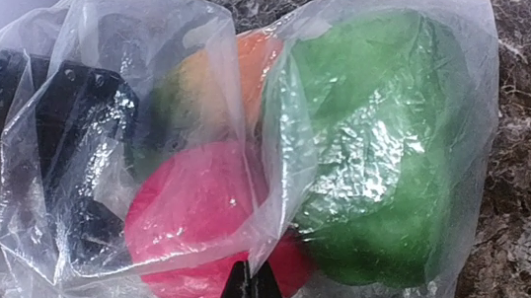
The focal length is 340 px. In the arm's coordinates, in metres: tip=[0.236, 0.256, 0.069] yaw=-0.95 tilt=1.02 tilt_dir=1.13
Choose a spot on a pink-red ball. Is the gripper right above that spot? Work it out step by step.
Pink-red ball: pixel (195, 220)
Where the gripper would land: (337, 259)
Offset right in the picture ≈ -0.010 m
Offset up in the picture ≈ 0.016 m
Picture right, in the arm's axes = (cos(yaw), sin(yaw)) = (cos(-0.95), sin(-0.95)) = (0.582, -0.813)
Picture up, in the arm's axes = (-sin(yaw), cos(yaw)) = (0.813, 0.582)
Move = offset right · picture right + offset up · picture up = -0.010 · (0.582, -0.813) + 0.016 · (0.813, 0.582) = (0.007, 0.017) m
New position = tip + move = (0.236, 0.256) + (0.007, 0.017) = (0.243, 0.273) m
Distance to move = √(0.007² + 0.017²) = 0.018 m
Lined up (within 0.02 m)? 0.018 < 0.02, so yes
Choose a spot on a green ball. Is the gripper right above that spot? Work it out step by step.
Green ball: pixel (378, 151)
Where the gripper would land: (337, 259)
Offset right in the picture ≈ 0.044 m
Offset up in the picture ≈ 0.030 m
Picture right, in the arm's axes = (cos(yaw), sin(yaw)) = (cos(-0.95), sin(-0.95)) = (0.582, -0.813)
Picture up, in the arm's axes = (-sin(yaw), cos(yaw)) = (0.813, 0.582)
Move = offset right · picture right + offset up · picture up = 0.044 · (0.582, -0.813) + 0.030 · (0.813, 0.582) = (0.050, -0.018) m
New position = tip + move = (0.236, 0.256) + (0.050, -0.018) = (0.286, 0.238) m
Distance to move = √(0.050² + (-0.018)²) = 0.053 m
Lined up (within 0.02 m)? 0.053 ≥ 0.02, so no
